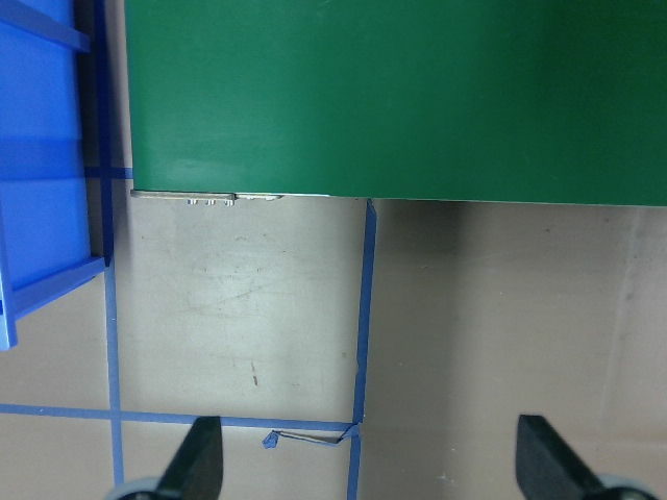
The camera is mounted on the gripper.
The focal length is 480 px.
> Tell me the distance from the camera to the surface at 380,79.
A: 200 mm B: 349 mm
B
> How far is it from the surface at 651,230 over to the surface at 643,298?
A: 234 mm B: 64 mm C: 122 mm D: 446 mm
B
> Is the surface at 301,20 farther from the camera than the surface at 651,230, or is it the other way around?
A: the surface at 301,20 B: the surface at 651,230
B
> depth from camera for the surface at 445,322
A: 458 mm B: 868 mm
A
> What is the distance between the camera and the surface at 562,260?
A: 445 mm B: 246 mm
A
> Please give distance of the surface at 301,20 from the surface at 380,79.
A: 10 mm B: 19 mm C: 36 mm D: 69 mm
D
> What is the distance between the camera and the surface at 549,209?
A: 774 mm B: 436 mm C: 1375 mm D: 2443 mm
B
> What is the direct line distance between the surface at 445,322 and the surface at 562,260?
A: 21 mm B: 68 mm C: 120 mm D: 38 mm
C
